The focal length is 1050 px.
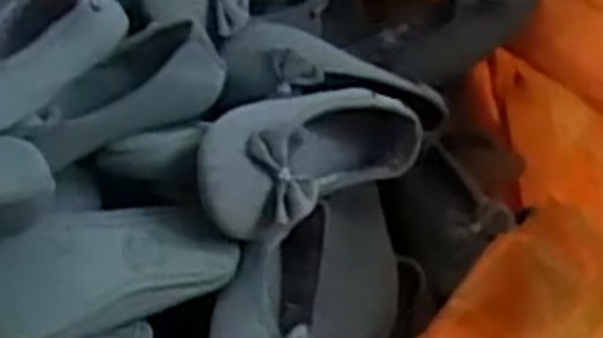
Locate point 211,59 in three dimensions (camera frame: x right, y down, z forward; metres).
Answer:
(-0.075, -0.091, 0.864)

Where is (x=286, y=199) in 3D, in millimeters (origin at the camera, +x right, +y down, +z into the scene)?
(-12, 23, 813)

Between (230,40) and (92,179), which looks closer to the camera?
(92,179)

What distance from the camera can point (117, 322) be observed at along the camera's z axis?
2.547 feet

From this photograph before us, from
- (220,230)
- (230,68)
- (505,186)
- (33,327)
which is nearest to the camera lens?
(33,327)

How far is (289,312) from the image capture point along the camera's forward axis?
2.860ft

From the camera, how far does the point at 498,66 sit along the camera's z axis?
1.218m

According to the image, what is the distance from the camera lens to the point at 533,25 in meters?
1.058

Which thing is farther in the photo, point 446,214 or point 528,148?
point 528,148

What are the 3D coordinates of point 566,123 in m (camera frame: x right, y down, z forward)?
(0.261, -0.045, 1.059)

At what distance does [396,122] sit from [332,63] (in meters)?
0.109

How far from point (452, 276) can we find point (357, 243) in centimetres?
9.0

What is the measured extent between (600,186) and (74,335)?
48.4 cm

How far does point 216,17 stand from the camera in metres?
0.927

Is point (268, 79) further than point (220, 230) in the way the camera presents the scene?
Yes

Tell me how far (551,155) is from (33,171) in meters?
0.588

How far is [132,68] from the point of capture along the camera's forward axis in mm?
866

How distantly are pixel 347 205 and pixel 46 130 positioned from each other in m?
0.293

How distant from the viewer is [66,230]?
772mm

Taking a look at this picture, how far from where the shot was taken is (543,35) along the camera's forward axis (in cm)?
105.1

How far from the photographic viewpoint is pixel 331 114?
2.880ft

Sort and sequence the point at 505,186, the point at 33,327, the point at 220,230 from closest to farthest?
the point at 33,327, the point at 220,230, the point at 505,186

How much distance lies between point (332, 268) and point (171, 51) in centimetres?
24.4
